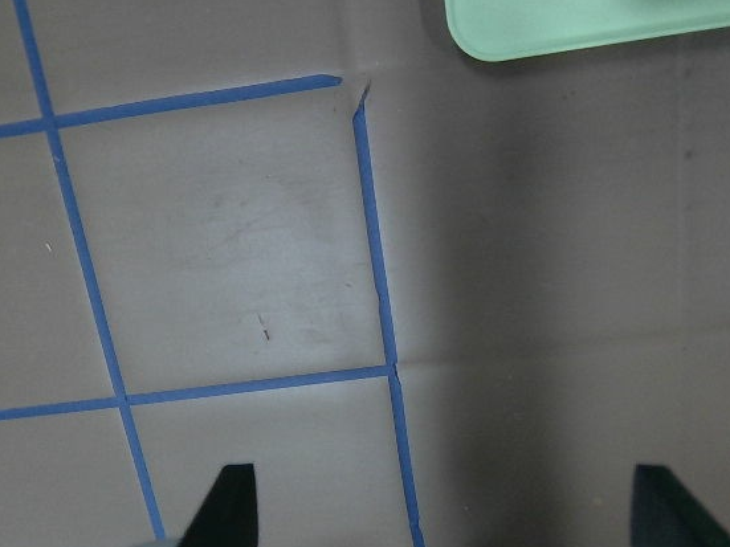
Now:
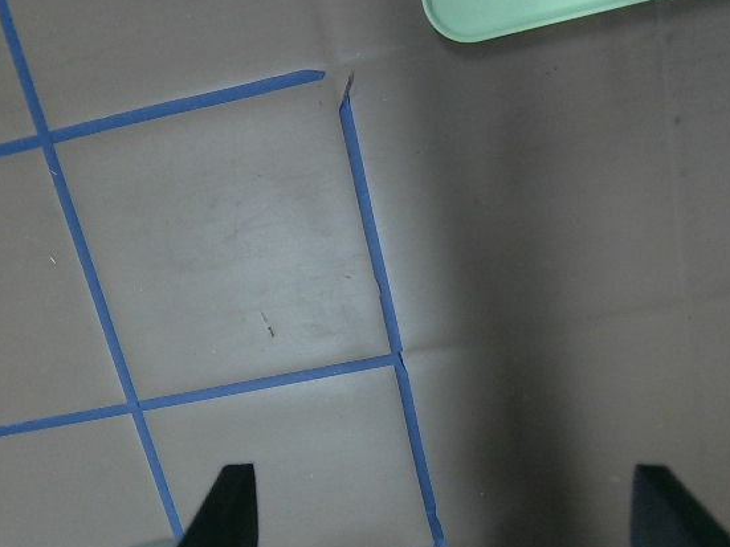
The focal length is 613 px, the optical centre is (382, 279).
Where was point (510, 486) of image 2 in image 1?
[494, 502]
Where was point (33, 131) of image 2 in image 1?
[38, 114]
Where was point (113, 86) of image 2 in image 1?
[123, 76]
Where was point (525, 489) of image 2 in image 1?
[508, 506]
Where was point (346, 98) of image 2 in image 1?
[361, 107]
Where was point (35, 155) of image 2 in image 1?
[38, 139]
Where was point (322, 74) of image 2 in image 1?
[339, 80]
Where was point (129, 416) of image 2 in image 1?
[115, 410]
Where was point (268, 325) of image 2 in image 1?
[264, 328]
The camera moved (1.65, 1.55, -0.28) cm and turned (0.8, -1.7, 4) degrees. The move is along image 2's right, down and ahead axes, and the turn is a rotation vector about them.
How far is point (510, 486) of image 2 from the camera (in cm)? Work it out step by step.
In image 1: (494, 502)
Lens distortion: small
Without the rotation = (494, 502) rotated by (-0.8, 1.7, -4) degrees = (529, 504)
Shift in x = 529 - 510 = 19 px
Pixels from centre = 529 - 382 = 147 px
Depth = (focal length * move right - pixels from centre * move ahead) / shift = (613 * 1.65 - 147 * (-0.28)) / 19 = (1011.45 - (-41.16)) / 19 = 1052.61 / 19 = 55.4 cm
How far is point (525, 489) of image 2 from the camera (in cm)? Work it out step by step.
In image 1: (508, 506)
Lens distortion: small
Without the rotation = (508, 506) rotated by (-0.8, 1.7, -4) degrees = (544, 507)
Shift in x = 544 - 525 = 19 px
Pixels from centre = 544 - 382 = 162 px
Depth = (focal length * move right - pixels from centre * move ahead) / shift = (613 * 1.65 - 162 * (-0.28)) / 19 = (1011.45 - (-45.36)) / 19 = 1056.81 / 19 = 55.6 cm
